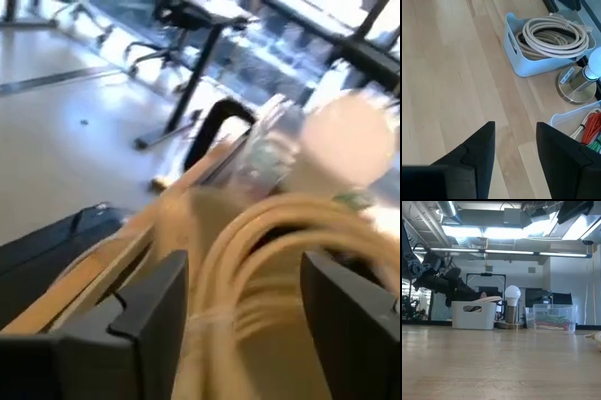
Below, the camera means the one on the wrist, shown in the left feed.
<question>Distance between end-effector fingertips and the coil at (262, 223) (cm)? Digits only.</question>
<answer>6.5</answer>
